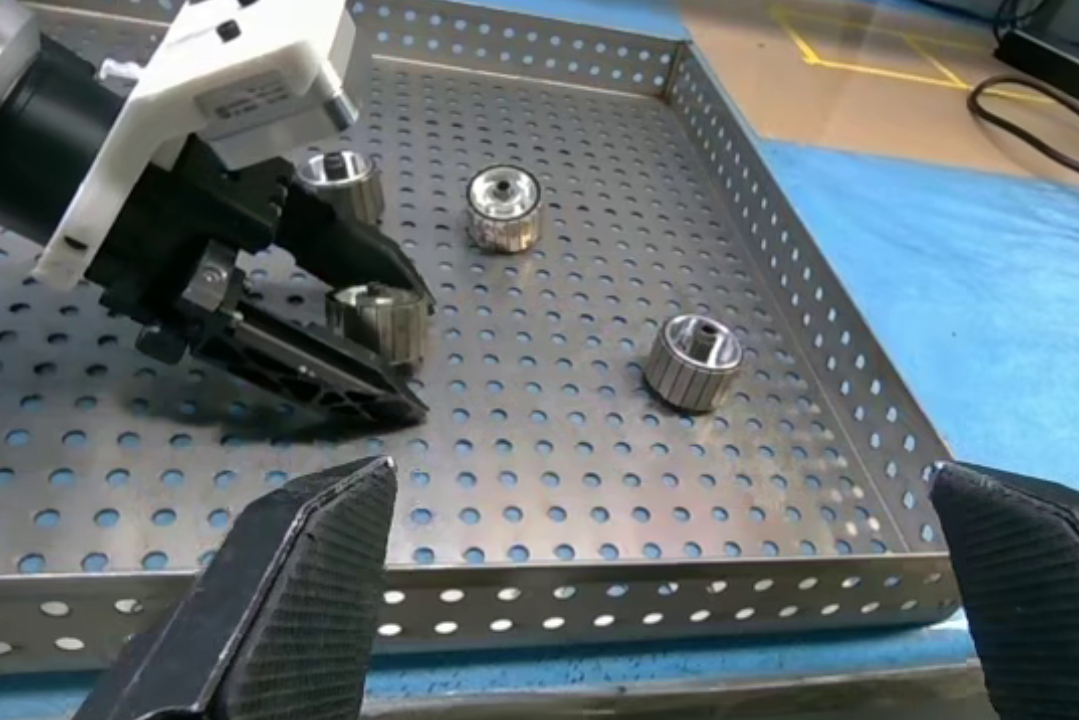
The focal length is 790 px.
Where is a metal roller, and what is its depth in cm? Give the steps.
Position in the image: (694, 358)
Edges: (671, 402), (713, 320)
Apparent span = √((713 − 671)² + (402 − 320)²) = 92 px
Physical span ≈ 3.6 cm
Distance = focal length × physical span ÷ apparent span = 790 × 3.6 ÷ 92 = 30.9 cm
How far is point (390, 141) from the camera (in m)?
0.406
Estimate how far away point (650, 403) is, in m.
0.308
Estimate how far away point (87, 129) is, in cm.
20.0
